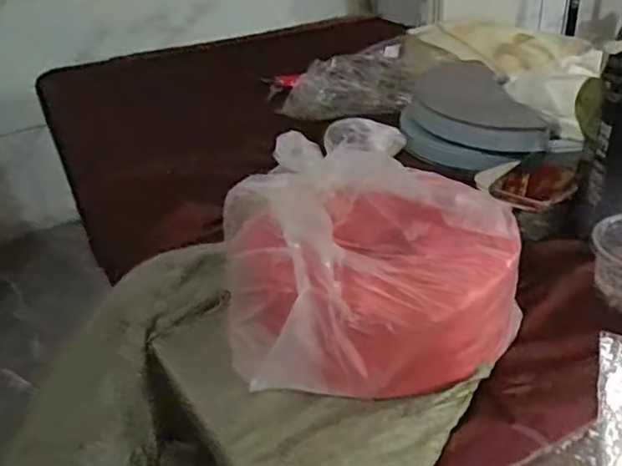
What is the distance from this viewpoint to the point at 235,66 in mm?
1114

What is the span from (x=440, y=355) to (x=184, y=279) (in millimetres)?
327

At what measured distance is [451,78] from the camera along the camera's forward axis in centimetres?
96.2

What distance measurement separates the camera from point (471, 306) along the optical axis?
55.0 centimetres

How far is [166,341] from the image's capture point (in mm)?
694

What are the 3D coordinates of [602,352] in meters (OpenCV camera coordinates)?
(0.277, 0.113, 0.584)

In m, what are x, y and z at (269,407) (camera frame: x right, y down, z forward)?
(-0.040, 0.168, 0.588)

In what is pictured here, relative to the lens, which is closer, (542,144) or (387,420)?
(387,420)

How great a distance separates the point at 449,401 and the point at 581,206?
351 millimetres

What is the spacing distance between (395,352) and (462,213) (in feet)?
0.474

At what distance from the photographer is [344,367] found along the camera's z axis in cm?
53.3

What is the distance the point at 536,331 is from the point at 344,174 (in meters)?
0.267

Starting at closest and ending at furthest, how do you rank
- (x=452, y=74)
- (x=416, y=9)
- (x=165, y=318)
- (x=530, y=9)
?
(x=165, y=318) → (x=452, y=74) → (x=416, y=9) → (x=530, y=9)

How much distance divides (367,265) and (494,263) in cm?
11.8

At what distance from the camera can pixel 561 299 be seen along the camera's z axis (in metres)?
0.680

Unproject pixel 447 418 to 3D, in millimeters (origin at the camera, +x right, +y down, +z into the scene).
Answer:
(124, 169, 558)

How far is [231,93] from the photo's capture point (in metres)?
1.140

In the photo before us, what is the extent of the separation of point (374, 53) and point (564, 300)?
605 mm

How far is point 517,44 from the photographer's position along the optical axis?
1.171 meters

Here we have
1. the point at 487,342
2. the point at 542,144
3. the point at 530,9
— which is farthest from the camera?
the point at 530,9

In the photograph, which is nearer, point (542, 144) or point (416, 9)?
point (542, 144)

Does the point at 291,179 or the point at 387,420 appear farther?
the point at 291,179

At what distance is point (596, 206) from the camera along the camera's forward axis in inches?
29.61
